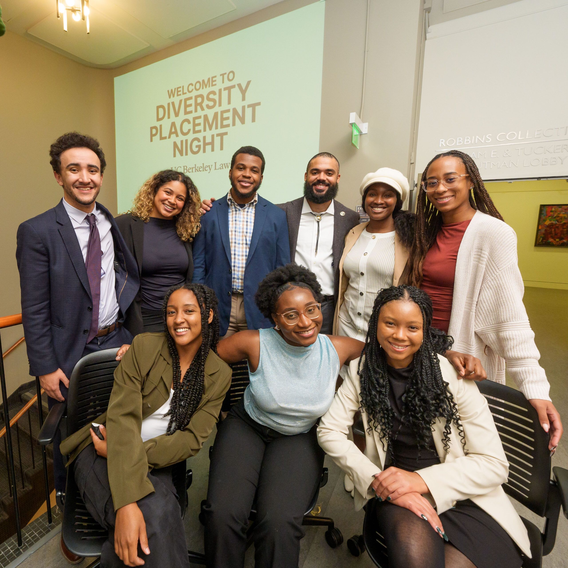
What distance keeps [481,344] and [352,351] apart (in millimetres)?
659

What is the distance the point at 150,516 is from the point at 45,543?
43.7 inches

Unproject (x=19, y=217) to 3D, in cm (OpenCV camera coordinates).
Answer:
(-378, -96, 470)

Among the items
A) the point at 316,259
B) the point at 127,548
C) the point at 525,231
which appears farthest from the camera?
the point at 525,231

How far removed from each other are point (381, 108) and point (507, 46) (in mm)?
990

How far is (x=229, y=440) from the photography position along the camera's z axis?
1540mm

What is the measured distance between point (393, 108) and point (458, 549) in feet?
10.2

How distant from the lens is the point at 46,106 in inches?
188

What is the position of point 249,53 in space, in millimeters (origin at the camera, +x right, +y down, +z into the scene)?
(-376, -2517, 3588)

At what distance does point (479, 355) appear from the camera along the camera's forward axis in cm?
168

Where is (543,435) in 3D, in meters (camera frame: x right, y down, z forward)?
(1.02, 0.60, 1.30)

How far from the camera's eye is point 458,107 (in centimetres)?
276

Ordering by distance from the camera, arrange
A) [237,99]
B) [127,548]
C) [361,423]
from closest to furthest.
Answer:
[127,548] → [361,423] → [237,99]

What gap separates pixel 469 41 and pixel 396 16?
2.19ft

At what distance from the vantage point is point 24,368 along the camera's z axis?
5043 millimetres

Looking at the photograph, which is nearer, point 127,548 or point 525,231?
point 127,548

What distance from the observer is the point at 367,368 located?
1.44 metres

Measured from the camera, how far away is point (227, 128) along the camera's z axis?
3.75 meters

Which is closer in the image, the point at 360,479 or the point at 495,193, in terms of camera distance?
the point at 360,479

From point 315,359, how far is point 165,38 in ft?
15.4

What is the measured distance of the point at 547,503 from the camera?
50.3 inches

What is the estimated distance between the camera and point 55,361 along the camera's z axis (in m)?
1.65
